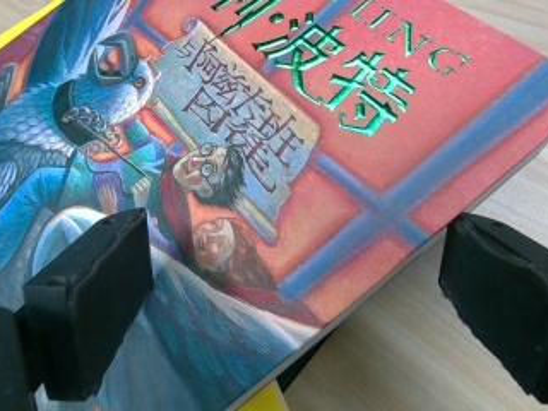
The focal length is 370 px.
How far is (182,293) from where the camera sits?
0.096 meters

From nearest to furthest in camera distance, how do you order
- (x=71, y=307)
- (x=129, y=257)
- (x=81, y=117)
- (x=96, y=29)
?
1. (x=71, y=307)
2. (x=129, y=257)
3. (x=81, y=117)
4. (x=96, y=29)

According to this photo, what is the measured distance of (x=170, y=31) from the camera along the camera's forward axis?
0.479ft

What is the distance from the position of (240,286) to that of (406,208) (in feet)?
0.148

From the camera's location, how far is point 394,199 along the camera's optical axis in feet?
0.303

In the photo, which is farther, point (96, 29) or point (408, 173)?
point (96, 29)

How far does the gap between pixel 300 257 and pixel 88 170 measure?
0.081 m

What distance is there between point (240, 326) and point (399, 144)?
0.061 meters

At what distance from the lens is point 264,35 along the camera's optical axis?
12.9 centimetres

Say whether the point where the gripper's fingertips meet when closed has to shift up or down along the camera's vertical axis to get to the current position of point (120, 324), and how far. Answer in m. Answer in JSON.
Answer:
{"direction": "down", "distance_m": 0.019}

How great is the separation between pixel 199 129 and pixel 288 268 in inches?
2.14

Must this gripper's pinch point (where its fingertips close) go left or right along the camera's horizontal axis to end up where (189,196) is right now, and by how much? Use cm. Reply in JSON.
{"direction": "left", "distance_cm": 3.0}

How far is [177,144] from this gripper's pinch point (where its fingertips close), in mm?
45

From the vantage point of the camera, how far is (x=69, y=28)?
165mm

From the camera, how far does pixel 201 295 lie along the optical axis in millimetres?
95

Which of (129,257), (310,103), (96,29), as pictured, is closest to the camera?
(129,257)

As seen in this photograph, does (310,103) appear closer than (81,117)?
Yes

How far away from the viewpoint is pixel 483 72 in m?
0.100

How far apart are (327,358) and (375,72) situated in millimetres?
109

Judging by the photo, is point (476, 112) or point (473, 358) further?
point (473, 358)

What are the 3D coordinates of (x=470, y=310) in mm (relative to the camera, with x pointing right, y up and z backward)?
(44, -24, -84)

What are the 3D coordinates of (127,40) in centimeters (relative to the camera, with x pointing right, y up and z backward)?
(-6.1, 6.9, -15.2)

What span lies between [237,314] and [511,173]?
0.247 feet

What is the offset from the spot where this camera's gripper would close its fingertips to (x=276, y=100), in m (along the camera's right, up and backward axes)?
(-0.005, 0.038, -0.001)

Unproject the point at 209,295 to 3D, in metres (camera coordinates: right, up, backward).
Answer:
(-0.016, -0.023, -0.094)

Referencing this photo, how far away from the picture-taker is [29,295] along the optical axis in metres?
0.060

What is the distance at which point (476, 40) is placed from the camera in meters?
0.104
